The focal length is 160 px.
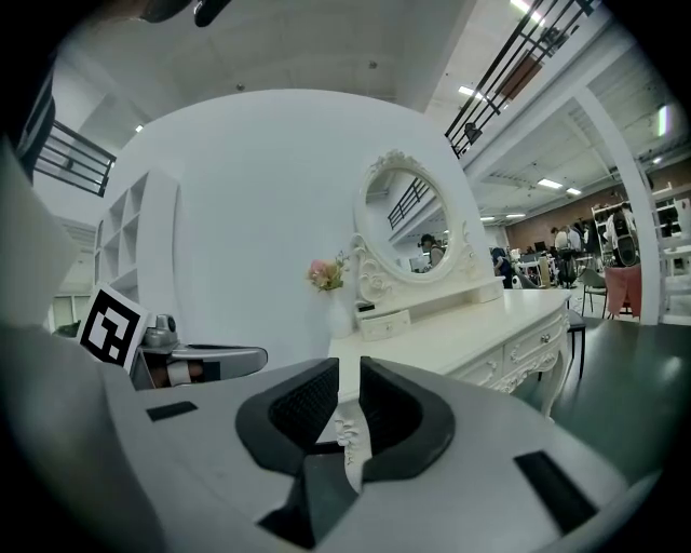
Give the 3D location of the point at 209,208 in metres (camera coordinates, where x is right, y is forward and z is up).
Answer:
(-0.756, 0.712, 0.375)

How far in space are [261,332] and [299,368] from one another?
752 mm

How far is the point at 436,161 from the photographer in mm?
792

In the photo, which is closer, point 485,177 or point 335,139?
point 335,139

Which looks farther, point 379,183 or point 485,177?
point 485,177

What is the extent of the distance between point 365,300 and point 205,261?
32.97 inches

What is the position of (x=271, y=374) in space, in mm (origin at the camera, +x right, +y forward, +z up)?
(-37, 69, -48)

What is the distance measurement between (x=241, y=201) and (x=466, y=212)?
48.95 inches

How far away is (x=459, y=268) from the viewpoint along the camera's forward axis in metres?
0.715

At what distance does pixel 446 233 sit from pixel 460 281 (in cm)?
26.5

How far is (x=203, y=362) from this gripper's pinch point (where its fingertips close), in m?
0.125

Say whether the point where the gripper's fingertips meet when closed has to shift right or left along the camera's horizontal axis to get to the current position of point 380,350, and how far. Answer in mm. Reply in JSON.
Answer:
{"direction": "right", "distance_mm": 106}

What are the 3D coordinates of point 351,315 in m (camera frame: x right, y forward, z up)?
(0.023, 0.720, -0.177)

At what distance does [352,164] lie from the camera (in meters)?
0.767

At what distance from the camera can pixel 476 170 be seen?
6.717ft

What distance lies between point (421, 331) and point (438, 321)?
0.105 metres

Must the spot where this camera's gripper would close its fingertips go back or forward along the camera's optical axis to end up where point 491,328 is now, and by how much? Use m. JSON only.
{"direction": "forward", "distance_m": 0.255}

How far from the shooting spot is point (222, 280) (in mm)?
700

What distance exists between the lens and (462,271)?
2.348 ft

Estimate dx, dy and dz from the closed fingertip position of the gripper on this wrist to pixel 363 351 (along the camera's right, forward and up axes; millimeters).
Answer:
(57, 353, -171)

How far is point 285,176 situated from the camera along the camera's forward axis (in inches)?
29.33

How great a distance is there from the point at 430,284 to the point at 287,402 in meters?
0.771

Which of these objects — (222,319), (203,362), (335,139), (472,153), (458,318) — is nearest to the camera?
(203,362)

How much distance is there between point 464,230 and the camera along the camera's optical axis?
2.360ft

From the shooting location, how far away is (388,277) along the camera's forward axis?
70.3cm

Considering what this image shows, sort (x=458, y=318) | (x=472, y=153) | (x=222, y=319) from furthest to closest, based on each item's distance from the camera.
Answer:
(x=472, y=153) → (x=222, y=319) → (x=458, y=318)

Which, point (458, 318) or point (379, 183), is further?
point (379, 183)
